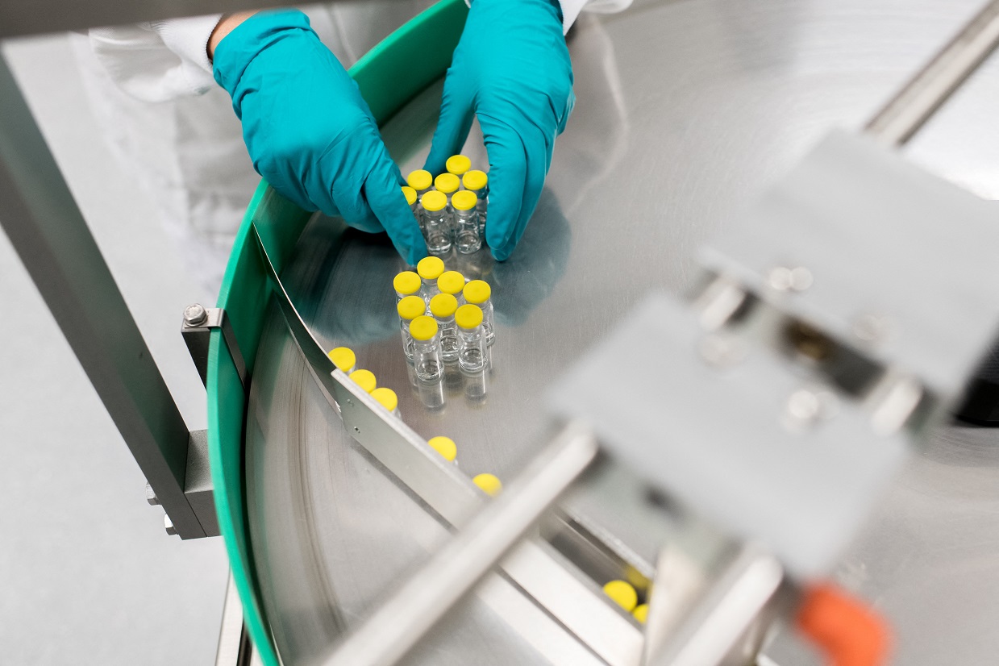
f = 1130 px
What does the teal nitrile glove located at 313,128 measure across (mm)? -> 82mm.
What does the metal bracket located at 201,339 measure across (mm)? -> 26mm.
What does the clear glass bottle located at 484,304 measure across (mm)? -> 15mm.
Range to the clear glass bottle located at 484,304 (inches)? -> 27.4in.
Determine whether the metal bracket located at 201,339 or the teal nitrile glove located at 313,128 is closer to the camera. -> The metal bracket.
